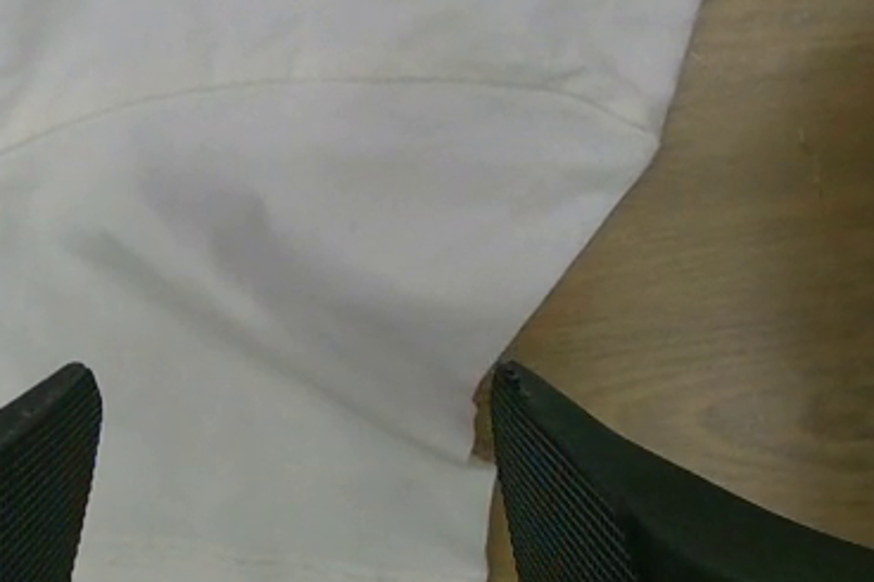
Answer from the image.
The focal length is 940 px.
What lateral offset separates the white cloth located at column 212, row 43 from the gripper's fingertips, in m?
left by 0.022

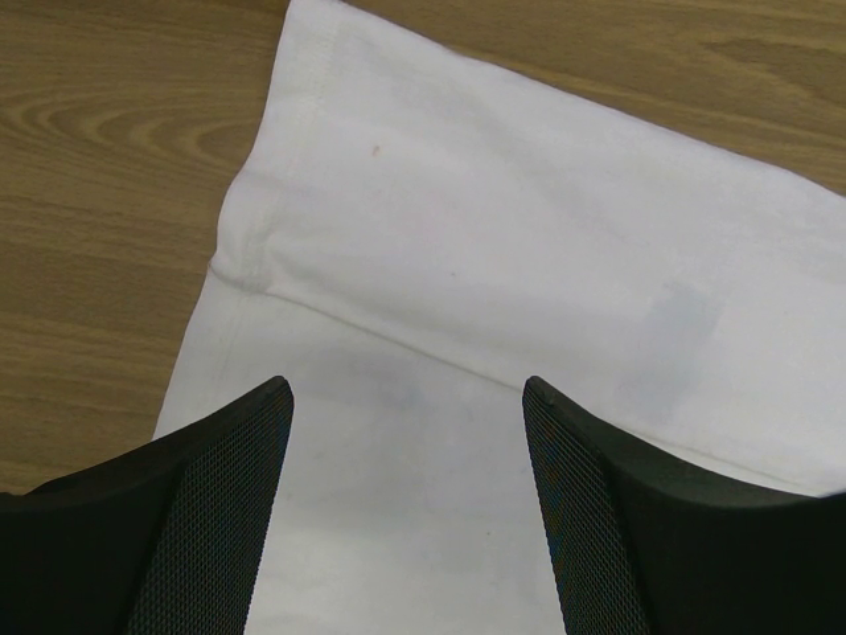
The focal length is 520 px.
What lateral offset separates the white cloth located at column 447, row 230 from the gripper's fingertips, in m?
right by 0.015

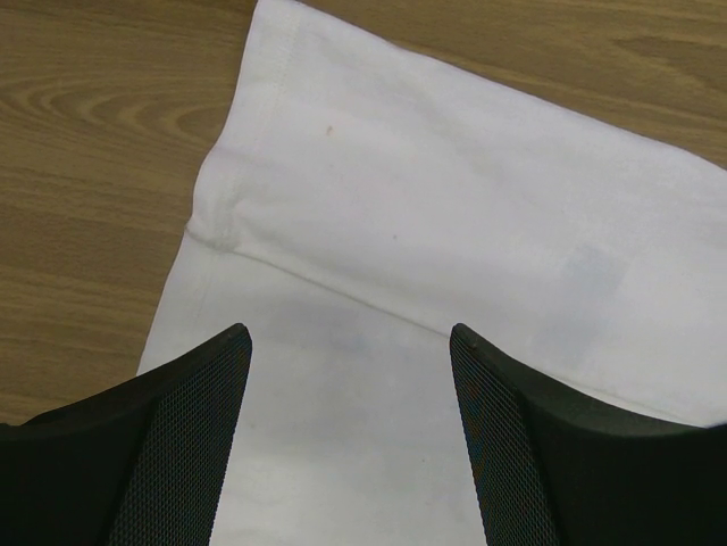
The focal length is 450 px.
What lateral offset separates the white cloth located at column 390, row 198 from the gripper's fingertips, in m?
right by 0.018

